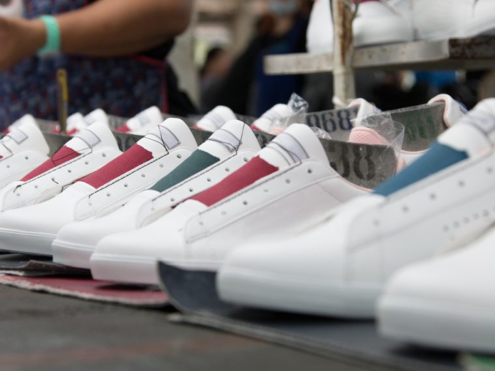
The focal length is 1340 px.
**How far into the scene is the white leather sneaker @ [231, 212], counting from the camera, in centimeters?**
About 97.9 cm

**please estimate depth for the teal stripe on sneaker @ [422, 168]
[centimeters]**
About 91.2 cm

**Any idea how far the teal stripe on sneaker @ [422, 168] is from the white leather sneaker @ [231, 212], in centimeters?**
About 14.7 cm

